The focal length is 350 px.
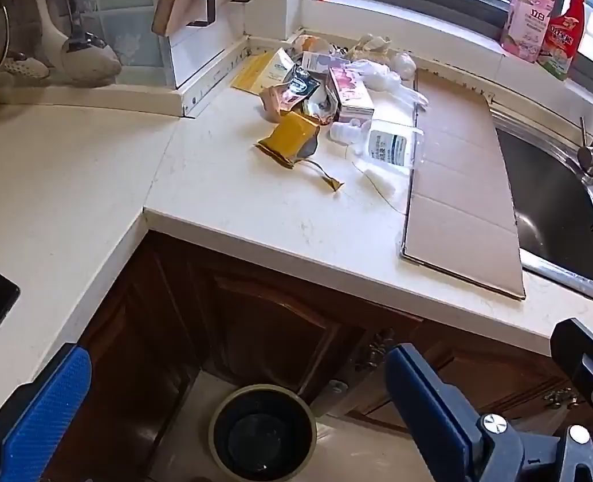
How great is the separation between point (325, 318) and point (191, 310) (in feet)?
0.884

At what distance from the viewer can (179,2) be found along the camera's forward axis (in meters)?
0.321

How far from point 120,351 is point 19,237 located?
215 millimetres

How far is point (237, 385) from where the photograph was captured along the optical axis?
3.009 ft

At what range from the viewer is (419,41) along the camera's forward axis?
0.615 meters

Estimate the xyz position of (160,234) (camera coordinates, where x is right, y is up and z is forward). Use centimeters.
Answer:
(-17.1, 0.8, 42.3)

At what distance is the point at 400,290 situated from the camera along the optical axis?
13.27 inches

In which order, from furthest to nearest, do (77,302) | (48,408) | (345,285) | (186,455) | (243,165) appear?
1. (186,455)
2. (243,165)
3. (345,285)
4. (77,302)
5. (48,408)

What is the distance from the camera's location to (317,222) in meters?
0.373

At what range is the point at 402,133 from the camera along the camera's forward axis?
459mm

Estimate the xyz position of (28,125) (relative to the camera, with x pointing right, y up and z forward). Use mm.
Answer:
(-453, 209, 459)

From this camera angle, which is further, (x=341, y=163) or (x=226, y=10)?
(x=226, y=10)

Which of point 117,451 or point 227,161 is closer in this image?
point 227,161

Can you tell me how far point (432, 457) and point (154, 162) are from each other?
0.427 metres

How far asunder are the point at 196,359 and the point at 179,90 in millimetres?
661

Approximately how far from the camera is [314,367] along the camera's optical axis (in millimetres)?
581

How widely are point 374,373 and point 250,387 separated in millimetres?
337

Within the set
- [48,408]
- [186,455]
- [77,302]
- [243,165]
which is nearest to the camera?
[48,408]

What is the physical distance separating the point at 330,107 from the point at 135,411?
0.615 m

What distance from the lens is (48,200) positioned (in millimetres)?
359

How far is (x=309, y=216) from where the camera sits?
1.242ft

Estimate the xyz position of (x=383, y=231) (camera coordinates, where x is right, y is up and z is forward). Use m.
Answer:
(0.094, 0.010, 0.376)

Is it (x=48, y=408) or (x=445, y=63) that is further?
(x=445, y=63)
